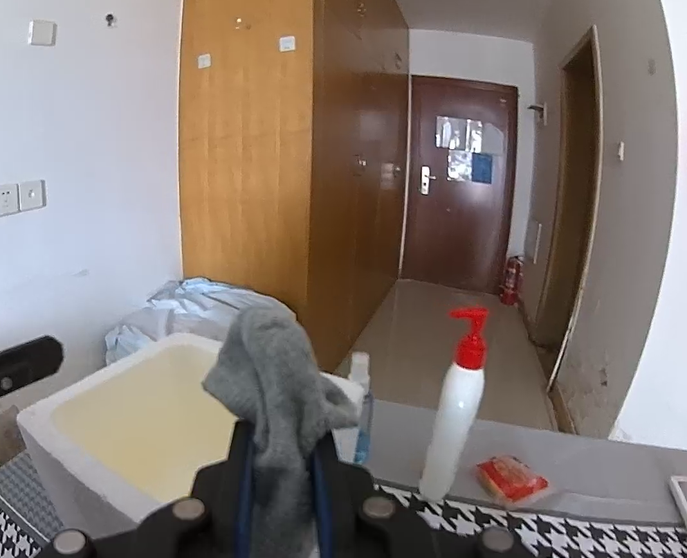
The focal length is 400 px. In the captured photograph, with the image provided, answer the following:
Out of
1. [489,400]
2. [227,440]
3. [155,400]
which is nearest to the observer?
[155,400]

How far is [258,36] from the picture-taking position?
1.275 metres

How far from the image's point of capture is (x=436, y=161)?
3.593 m

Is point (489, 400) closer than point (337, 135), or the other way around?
point (337, 135)

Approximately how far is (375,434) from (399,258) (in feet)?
11.486

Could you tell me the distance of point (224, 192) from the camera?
1.486 metres

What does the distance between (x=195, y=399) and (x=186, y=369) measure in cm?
2.9

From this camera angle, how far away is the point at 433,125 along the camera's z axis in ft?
11.518

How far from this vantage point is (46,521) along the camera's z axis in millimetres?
245

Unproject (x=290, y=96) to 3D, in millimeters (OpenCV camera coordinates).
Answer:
(-168, -668, 1313)

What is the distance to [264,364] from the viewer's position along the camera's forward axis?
10.3 cm

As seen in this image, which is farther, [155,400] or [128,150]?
[128,150]

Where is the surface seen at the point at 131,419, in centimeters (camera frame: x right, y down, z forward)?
(-16.4, 10.8, 26.1)

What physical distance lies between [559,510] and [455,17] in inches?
144.84

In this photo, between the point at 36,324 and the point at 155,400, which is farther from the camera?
the point at 36,324

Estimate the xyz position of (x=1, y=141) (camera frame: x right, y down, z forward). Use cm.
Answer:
(-90.3, -43.1, 73.0)

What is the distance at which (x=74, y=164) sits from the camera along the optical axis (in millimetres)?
1006

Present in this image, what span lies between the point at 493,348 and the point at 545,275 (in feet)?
2.229

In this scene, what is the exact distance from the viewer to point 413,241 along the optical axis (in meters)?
3.848

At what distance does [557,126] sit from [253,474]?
3.054 meters

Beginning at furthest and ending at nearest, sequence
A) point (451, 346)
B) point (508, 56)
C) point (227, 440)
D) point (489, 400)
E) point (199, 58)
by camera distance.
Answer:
point (508, 56), point (451, 346), point (489, 400), point (199, 58), point (227, 440)

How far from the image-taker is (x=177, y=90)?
141.2cm

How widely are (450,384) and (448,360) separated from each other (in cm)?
208.4
